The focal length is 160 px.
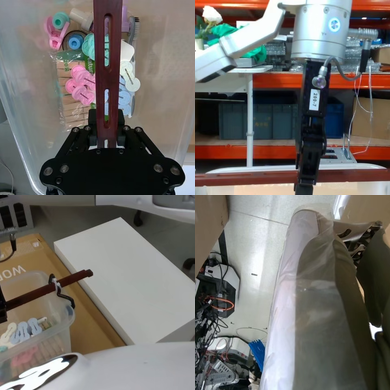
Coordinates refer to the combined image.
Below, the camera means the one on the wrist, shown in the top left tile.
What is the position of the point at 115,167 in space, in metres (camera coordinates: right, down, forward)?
(0.012, 0.049, 0.112)

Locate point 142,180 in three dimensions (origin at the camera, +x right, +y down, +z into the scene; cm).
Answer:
(2.9, 5.4, 10.3)

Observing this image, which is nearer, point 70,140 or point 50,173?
point 50,173

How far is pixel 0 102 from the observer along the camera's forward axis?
379 mm

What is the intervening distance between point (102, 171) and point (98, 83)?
69 mm

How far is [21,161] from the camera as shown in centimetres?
125.8

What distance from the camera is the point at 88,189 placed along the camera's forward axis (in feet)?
0.322

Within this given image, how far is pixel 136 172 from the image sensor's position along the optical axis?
108mm

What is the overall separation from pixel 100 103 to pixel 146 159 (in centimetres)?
5.9

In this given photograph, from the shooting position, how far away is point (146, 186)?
10.0 centimetres

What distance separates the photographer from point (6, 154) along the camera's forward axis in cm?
123.0

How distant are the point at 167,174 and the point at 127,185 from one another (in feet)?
0.094

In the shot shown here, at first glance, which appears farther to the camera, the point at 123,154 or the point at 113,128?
the point at 113,128

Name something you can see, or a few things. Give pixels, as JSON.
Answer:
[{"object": "basket", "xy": [9, 81]}, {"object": "slotted bar", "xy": [107, 48]}]

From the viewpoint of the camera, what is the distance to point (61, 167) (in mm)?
112

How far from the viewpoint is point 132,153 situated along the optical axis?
0.123 m
